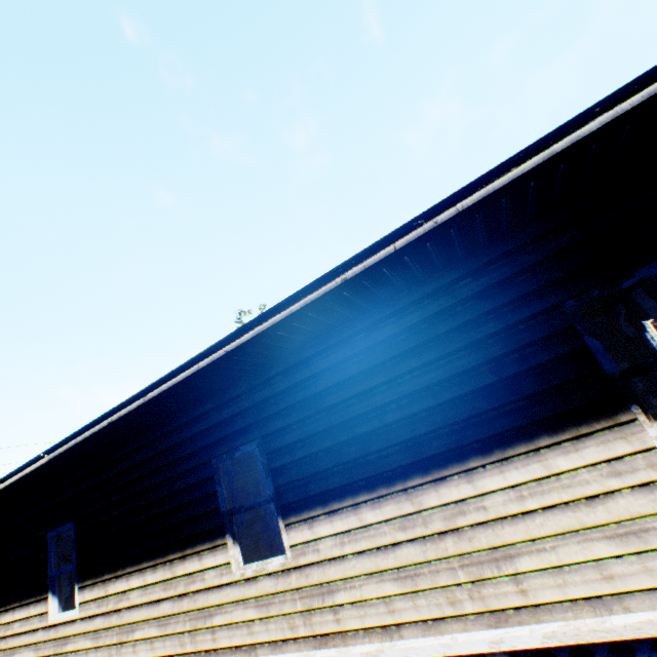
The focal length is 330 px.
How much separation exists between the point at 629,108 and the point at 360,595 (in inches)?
197

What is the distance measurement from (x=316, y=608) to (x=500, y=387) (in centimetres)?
335

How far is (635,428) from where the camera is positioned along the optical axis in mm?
2824

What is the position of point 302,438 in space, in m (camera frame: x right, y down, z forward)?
(-0.35, 1.47, 4.37)

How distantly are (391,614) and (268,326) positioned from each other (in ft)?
10.9

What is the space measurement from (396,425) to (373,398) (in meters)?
0.41

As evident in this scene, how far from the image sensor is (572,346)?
313cm

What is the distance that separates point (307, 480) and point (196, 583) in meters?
2.49

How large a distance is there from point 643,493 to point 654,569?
57 cm

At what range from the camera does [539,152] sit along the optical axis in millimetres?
2408

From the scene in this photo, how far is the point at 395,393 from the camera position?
152 inches

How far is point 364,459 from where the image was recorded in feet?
12.8

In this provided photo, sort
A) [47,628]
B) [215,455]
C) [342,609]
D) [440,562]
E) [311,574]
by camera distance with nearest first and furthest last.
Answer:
[440,562], [342,609], [311,574], [215,455], [47,628]

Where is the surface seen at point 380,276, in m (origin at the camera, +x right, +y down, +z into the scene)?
(0.55, -0.55, 3.49)

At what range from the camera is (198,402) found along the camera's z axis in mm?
5410

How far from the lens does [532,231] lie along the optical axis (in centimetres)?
347

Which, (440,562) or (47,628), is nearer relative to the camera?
(440,562)

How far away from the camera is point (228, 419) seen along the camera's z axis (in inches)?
199

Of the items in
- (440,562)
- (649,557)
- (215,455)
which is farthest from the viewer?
(215,455)

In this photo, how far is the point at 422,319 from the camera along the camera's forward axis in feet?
12.7

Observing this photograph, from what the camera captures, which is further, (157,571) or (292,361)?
(157,571)

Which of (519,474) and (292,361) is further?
(292,361)

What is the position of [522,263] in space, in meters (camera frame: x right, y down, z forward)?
(2.04, -0.69, 3.46)
